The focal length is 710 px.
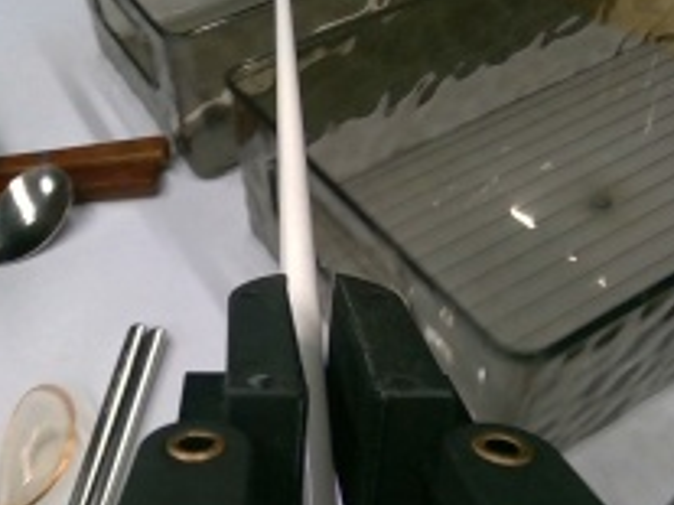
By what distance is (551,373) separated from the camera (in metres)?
0.177

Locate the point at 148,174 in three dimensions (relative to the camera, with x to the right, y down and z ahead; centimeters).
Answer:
(-8.7, -3.6, 31.9)

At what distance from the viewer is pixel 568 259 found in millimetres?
291

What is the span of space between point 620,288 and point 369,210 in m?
0.101

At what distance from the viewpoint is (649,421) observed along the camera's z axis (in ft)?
0.795

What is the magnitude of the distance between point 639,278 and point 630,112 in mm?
105

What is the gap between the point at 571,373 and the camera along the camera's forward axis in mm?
185

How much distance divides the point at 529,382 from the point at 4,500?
17.0cm

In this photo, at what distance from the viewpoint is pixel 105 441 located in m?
0.232

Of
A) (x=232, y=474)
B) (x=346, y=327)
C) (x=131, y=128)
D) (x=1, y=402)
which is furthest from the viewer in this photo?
(x=131, y=128)

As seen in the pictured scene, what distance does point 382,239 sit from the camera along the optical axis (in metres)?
0.195

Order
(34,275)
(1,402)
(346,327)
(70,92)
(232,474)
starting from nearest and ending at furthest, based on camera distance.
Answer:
(232,474) < (346,327) < (1,402) < (34,275) < (70,92)

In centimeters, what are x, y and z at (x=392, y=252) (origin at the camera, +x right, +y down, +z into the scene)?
(1.4, 0.0, 19.2)

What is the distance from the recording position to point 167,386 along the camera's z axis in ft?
0.826

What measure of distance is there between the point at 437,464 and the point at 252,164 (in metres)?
0.204

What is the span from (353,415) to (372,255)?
12.8cm

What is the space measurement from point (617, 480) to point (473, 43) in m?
0.187

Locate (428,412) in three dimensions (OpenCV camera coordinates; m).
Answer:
(0.009, 0.016, 0.073)

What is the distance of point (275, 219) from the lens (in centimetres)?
26.6

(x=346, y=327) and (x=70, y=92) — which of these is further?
(x=70, y=92)

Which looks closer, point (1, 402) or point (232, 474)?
point (232, 474)

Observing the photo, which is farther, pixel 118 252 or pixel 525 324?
pixel 118 252

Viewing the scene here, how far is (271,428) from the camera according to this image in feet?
0.239
